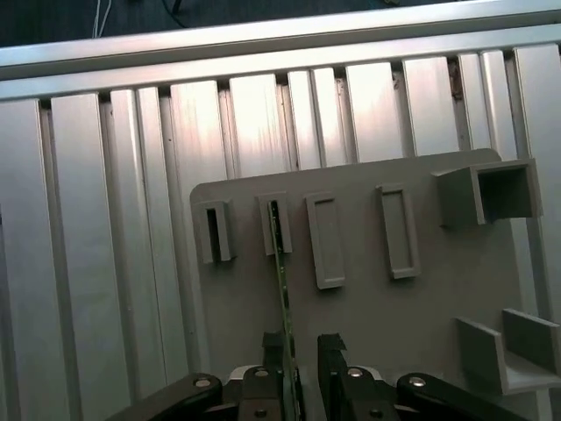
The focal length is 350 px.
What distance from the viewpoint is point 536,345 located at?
0.201 metres

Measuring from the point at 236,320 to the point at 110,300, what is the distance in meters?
0.084

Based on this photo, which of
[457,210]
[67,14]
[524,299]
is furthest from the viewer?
[67,14]

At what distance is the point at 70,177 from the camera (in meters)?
0.229

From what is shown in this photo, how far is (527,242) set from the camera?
0.235 m

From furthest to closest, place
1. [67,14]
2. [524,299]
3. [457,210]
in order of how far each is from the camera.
1. [67,14]
2. [524,299]
3. [457,210]

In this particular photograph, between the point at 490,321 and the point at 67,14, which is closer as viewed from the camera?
the point at 490,321

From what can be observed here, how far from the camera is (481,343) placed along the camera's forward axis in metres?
0.199

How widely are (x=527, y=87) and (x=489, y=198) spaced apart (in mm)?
87

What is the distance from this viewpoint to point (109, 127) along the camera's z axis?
0.777 feet

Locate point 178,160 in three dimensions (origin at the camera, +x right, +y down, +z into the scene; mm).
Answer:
(-67, -37, 232)

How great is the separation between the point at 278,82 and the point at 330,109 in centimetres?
4.1

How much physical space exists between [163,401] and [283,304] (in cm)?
12.1

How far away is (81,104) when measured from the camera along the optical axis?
23.1 centimetres

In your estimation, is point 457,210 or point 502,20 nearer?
point 457,210

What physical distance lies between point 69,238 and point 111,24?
1.124m

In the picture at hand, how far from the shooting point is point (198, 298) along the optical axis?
0.228m

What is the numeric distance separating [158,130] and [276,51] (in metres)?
0.097

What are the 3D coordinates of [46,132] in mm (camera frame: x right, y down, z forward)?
(-158, -57, 234)

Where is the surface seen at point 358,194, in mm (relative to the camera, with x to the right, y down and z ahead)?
(51, -14, 225)

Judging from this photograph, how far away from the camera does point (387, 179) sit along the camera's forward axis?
0.226 metres

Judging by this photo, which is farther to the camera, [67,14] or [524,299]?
[67,14]

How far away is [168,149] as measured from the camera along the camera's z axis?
23.5 centimetres
